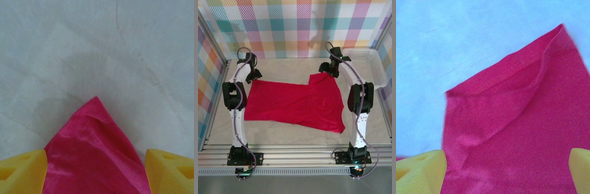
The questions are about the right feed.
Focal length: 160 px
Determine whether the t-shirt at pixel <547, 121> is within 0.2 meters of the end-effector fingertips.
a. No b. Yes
b
